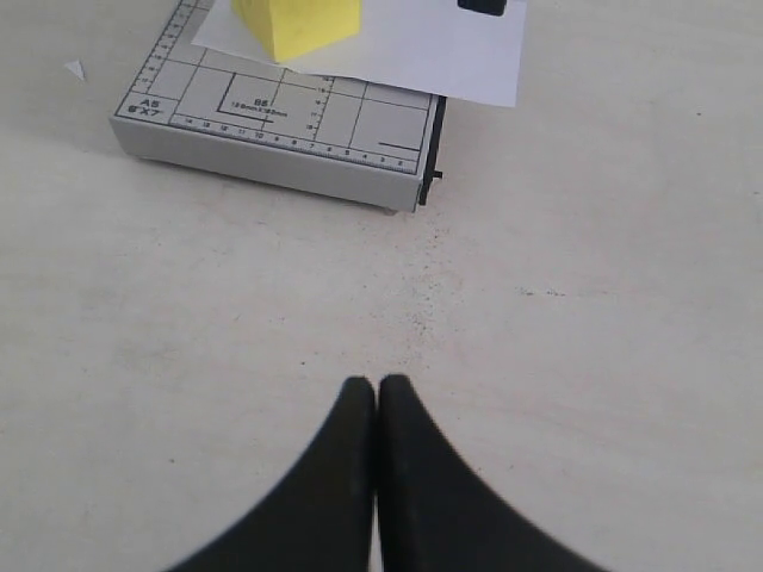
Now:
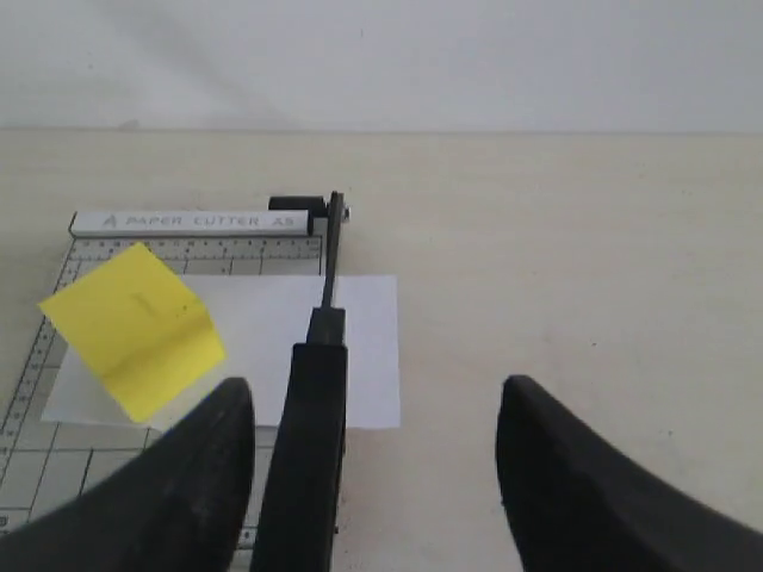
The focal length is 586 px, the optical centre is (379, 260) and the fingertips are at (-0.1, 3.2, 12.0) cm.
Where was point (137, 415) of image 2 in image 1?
[279, 55]
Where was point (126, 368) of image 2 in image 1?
out of view
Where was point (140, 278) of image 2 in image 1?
out of view
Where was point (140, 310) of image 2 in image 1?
out of view
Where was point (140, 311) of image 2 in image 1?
out of view
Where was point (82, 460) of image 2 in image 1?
[226, 78]
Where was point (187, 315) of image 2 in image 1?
out of view
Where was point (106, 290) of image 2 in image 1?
out of view
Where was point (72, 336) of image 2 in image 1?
out of view
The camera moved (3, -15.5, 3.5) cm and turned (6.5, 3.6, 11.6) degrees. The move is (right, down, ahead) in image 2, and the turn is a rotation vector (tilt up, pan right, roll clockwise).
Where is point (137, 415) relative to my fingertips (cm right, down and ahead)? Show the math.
Match in image 1: (279, 55)
Lens distortion: small
Corrected for the turn = (279, 55) rotated by (-6.5, -3.6, -11.6) degrees = (212, 151)
Disparity in y = 151 − 415 = -264 px
Pixels from centre = 151 − 260 = -109 px
Depth = (focal length × move down − pixels from centre × move ahead) ÷ disparity = (586 × (-15.5) − (-109) × 3.5) ÷ (-264) = (-9083 − (-381.5)) ÷ (-264) = -8701.5 ÷ (-264) = 33.0 cm
Right of the camera ≈ -13.5 cm
Down from the camera ≈ 8.6 cm
Offset = (right, down, depth) − fingertips = (-13.5, 8.6, 33.0) − (-0.1, 3.2, 12.0) = (-13.4, 5.4, 21.0) cm
Between the fingers? no
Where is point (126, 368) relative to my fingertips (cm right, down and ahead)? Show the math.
Match in image 1: out of view, so can't triangulate
Estimated depth ≈ 29.5 cm
Right of the camera = (x − centre x) × depth ÷ focal length = (126 − 379) × 29.5 ÷ 586 = -12.7 cm
Down from the camera = (y − centre y) × depth ÷ focal length = (368 − 260) × 29.5 ÷ 586 = 5.4 cm
Offset = (right, down, depth) − fingertips = (-12.7, 5.4, 29.5) − (-0.1, 3.2, 12.0) = (-12.6, 2.2, 17.5) cm
Between the fingers? no
